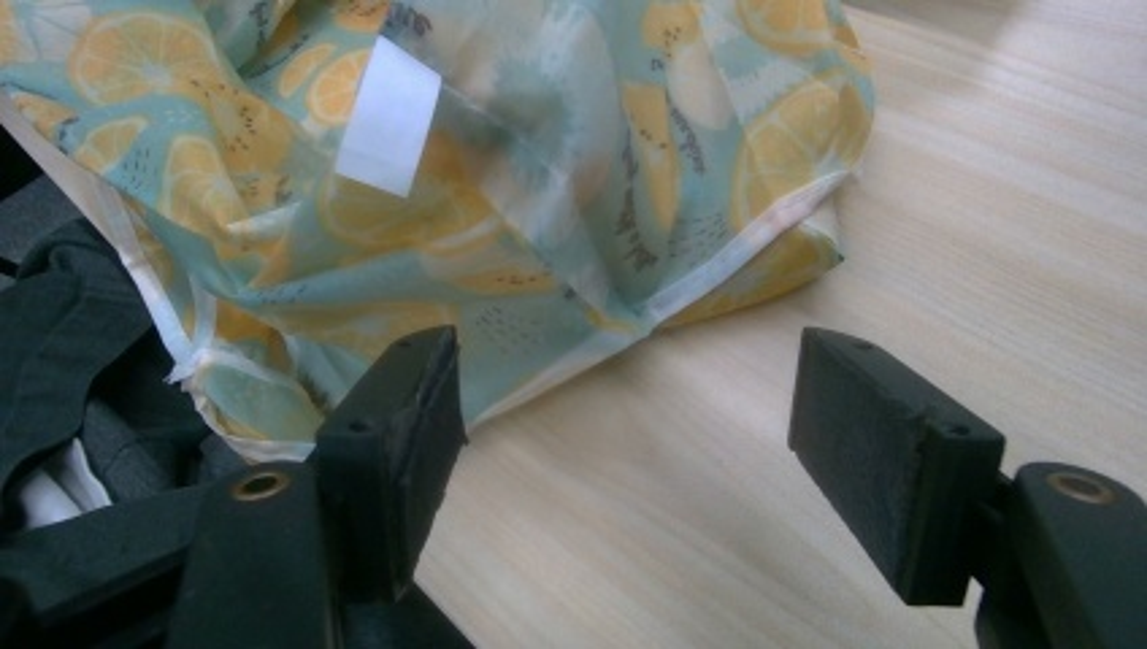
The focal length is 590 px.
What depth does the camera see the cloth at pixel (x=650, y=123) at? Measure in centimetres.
It's about 16.0 cm away.
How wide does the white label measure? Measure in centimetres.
Looks like 1.1 cm.
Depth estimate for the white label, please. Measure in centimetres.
That's 8.7 cm.
